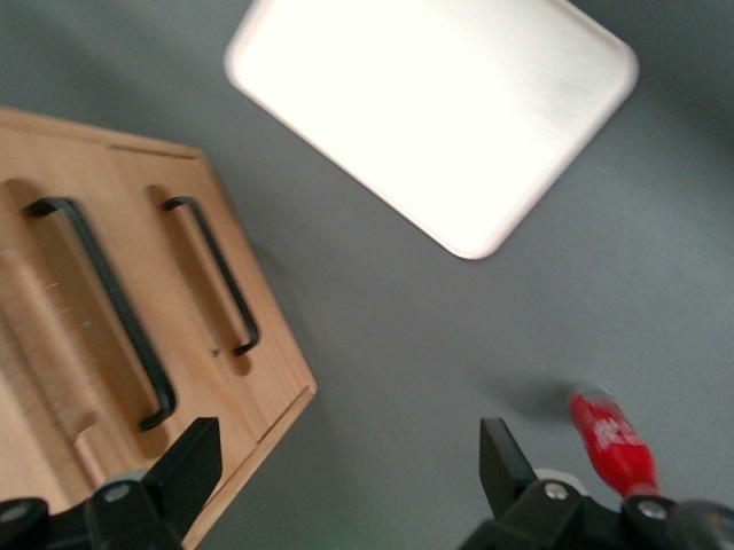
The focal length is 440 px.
What's the range from the camera to the spot at pixel 189,119?
A. 552 mm
B. 168 mm
C. 304 mm
=> A. 552 mm
Taking 200 mm as the threshold, is the spot at pixel 685,364 beyond it from the camera?
A. Yes
B. No
=> A. Yes
Compute the depth of the spot at pixel 590,338 in camera coordinates.
A. 248 mm
B. 501 mm
C. 123 mm
=> B. 501 mm
